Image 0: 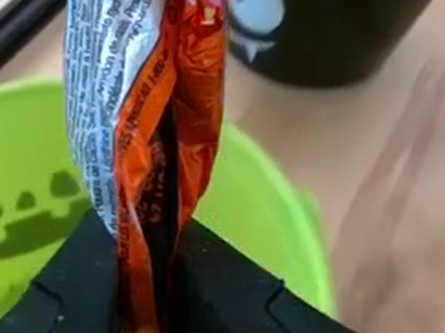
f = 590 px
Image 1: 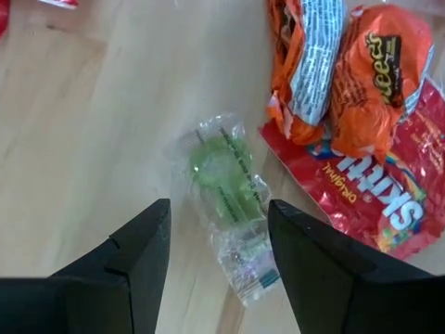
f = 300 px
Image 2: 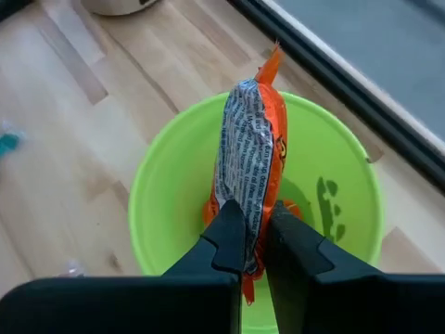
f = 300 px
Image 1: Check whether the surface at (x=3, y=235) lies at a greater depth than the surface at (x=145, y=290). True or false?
True.

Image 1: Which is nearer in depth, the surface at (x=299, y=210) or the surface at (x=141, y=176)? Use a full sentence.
Between the surface at (x=299, y=210) and the surface at (x=141, y=176), the lens is nearest to the surface at (x=299, y=210).

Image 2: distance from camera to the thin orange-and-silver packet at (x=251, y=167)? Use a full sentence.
Seen from the camera, the thin orange-and-silver packet at (x=251, y=167) lies at a depth of 9.3 cm.

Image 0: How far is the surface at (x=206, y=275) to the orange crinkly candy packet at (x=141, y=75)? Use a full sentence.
The surface at (x=206, y=275) and the orange crinkly candy packet at (x=141, y=75) sit about 2.8 cm from each other.

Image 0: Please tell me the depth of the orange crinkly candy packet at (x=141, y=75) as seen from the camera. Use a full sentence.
The distance from the camera to the orange crinkly candy packet at (x=141, y=75) is 8.0 cm.

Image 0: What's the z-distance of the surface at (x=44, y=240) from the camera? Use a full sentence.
The range from the camera to the surface at (x=44, y=240) is 25.7 cm.

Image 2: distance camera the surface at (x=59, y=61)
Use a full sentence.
Measured from the camera, the surface at (x=59, y=61) is 37.8 cm away.

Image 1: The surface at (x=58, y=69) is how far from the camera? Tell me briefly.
The surface at (x=58, y=69) sits 13.9 cm from the camera.

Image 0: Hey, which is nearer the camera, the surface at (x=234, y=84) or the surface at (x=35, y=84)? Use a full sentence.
Depth-wise, of the surface at (x=234, y=84) and the surface at (x=35, y=84), the nearer is the surface at (x=35, y=84).

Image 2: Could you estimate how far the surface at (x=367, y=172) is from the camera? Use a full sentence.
The surface at (x=367, y=172) lies at roughly 17.0 cm from the camera.

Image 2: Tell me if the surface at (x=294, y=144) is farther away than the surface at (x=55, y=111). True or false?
False.

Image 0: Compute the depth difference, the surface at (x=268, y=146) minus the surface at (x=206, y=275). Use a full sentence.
The extra depth of the surface at (x=268, y=146) over the surface at (x=206, y=275) is 25.8 cm.

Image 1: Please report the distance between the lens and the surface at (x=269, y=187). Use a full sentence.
The distance between the lens and the surface at (x=269, y=187) is 13.9 cm.

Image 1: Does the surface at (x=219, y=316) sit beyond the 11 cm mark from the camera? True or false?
True.

